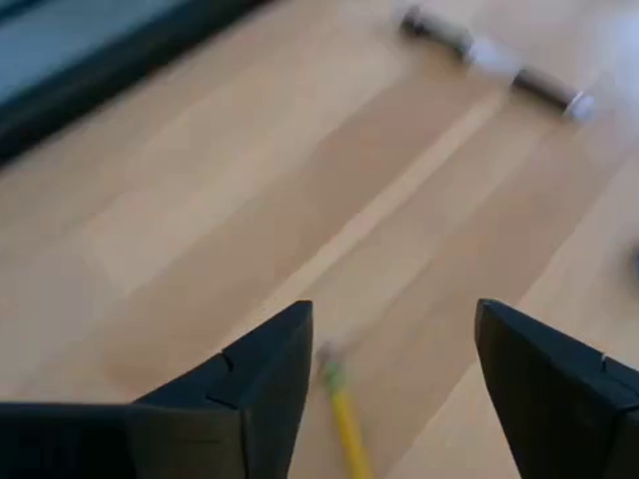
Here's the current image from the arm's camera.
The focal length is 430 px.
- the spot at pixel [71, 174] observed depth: 23 cm
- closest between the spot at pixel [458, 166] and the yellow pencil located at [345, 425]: the yellow pencil located at [345, 425]
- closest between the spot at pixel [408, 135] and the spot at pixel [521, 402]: the spot at pixel [521, 402]
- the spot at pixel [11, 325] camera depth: 20 cm
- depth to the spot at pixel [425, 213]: 23 cm
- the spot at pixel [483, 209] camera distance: 24 cm
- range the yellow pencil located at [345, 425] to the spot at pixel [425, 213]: 12 cm
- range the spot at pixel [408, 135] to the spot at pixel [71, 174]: 18 cm
